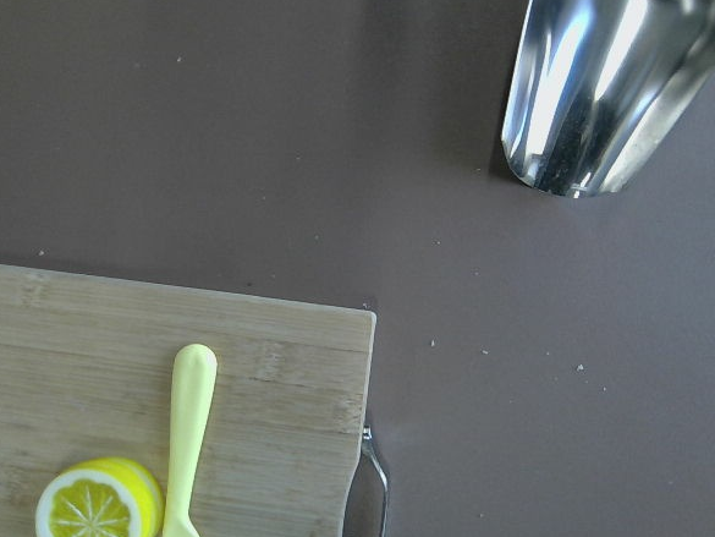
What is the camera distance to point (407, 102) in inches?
12.06

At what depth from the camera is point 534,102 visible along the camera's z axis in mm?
282

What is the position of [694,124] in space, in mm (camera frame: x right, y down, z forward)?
(180, -77, 298)

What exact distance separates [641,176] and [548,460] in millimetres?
164

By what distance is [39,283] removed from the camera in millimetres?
307

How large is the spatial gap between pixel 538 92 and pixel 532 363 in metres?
0.144

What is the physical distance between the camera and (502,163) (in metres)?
0.306

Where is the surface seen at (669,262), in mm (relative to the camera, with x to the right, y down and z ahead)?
(169, -3, 304)

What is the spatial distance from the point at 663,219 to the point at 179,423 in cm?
28.0

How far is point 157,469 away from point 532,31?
29.9cm

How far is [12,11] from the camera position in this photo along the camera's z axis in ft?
1.037

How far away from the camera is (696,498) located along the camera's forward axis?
1.021 feet

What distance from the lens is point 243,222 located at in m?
0.316

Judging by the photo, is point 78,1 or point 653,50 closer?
point 653,50

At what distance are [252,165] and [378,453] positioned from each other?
6.91 inches

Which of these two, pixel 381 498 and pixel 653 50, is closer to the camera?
pixel 653 50

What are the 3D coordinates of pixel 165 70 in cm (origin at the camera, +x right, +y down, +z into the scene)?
(-10.6, -11.0, 31.3)

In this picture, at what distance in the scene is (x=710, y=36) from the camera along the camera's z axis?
0.266m

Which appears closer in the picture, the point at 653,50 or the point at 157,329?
the point at 653,50

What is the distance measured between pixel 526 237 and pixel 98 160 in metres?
0.242

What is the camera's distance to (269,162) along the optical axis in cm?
31.3
